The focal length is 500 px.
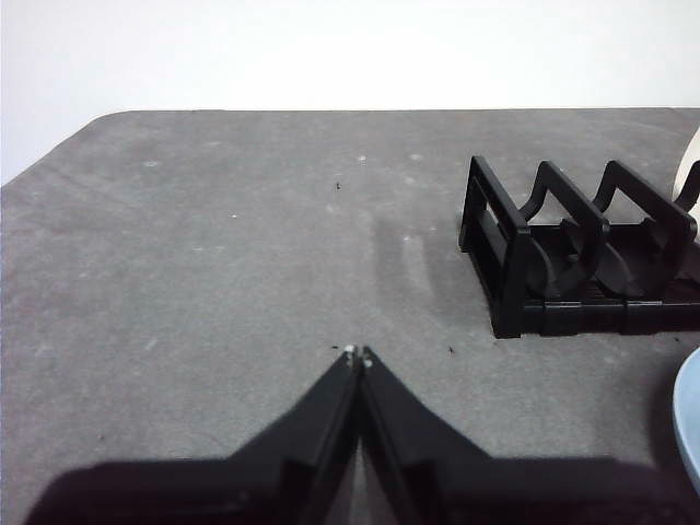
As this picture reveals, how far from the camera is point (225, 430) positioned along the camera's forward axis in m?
0.254

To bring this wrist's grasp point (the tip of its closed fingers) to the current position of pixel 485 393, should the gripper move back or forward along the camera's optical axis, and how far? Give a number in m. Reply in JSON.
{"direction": "forward", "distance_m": 0.145}

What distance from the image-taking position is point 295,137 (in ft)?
2.091

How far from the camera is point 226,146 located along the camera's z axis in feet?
1.992

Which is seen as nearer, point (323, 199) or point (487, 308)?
point (487, 308)

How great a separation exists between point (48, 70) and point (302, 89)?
1.174 feet

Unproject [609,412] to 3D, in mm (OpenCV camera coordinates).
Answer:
(134, 80, 267)

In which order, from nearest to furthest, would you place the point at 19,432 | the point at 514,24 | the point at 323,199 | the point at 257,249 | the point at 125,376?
the point at 19,432 < the point at 125,376 < the point at 257,249 < the point at 323,199 < the point at 514,24

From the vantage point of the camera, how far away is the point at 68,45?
0.692 metres

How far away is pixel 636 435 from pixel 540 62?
622 mm

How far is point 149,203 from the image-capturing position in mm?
471

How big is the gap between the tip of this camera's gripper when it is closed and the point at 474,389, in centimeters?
16.7

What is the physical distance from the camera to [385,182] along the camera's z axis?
0.521 metres

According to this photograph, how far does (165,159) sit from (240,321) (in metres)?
0.323

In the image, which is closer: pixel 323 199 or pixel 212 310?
pixel 212 310

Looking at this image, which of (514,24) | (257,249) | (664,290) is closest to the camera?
(664,290)

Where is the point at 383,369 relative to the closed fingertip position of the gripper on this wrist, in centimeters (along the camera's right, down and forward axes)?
(0.6, -0.2, -1.8)

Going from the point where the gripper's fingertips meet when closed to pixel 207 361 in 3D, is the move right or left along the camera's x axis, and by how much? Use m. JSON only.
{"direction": "left", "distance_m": 0.089}

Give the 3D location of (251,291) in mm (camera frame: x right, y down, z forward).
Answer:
(-76, 20, 353)

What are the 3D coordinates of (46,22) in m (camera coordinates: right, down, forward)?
(-0.425, -0.329, 0.677)

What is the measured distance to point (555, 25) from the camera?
0.703 m

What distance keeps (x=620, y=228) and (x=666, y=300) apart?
10.0cm

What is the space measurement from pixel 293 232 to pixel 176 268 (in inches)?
3.98

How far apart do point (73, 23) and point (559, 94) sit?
701 millimetres

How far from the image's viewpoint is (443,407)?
26.9cm

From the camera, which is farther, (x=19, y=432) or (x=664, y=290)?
(x=664, y=290)

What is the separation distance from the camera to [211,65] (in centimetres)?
71.2
